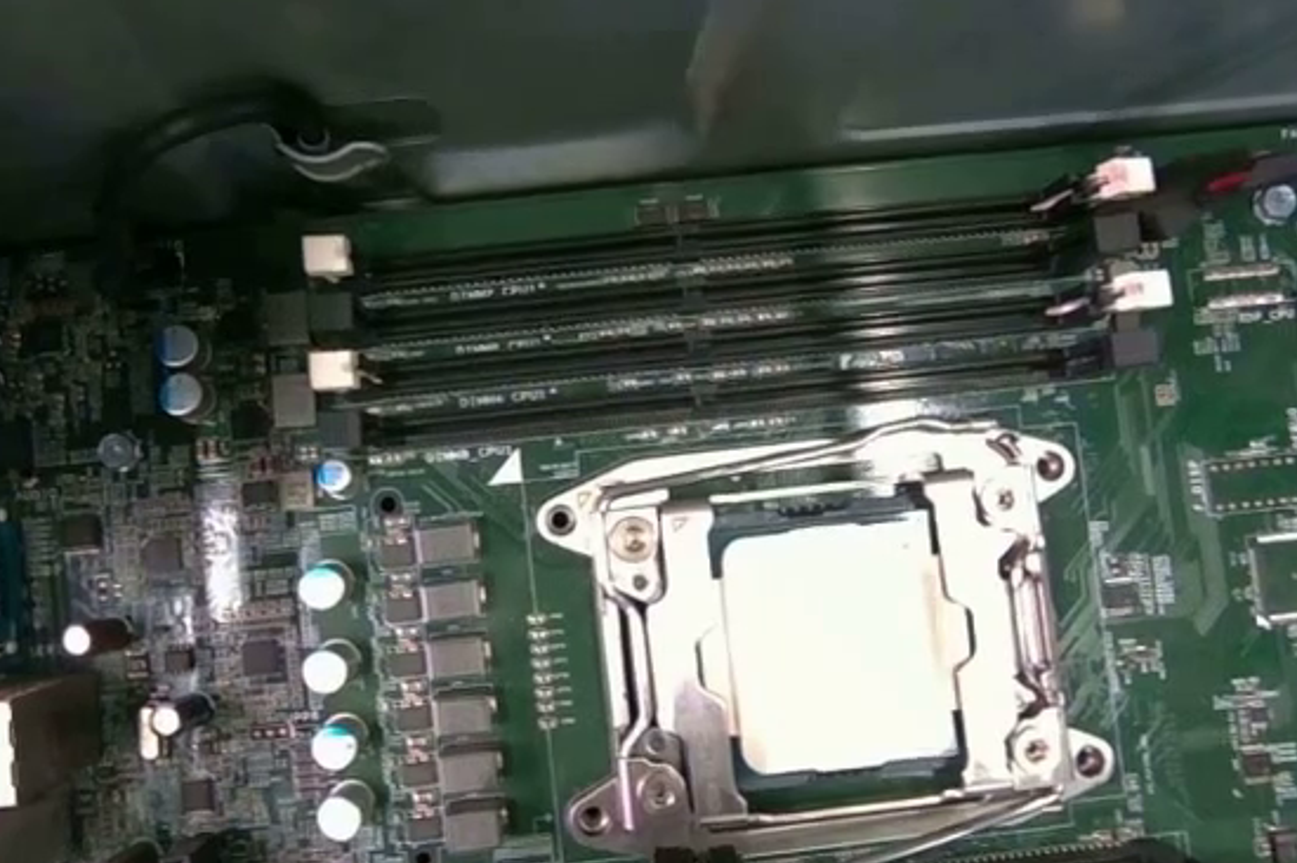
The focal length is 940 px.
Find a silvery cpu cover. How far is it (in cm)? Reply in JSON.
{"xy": [682, 644], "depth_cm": 16.9}
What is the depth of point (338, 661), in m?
0.167
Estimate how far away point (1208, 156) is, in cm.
16.7
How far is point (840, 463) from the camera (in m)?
0.175
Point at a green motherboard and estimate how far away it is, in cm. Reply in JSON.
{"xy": [491, 472], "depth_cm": 17.7}
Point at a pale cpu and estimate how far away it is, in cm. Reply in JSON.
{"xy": [843, 644], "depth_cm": 16.8}
